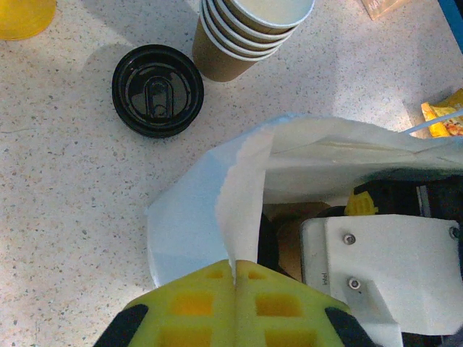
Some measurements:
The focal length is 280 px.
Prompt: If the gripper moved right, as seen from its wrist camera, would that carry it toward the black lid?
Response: no

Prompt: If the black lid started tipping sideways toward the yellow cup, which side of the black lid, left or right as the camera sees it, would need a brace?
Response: left

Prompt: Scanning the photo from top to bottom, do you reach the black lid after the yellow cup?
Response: yes

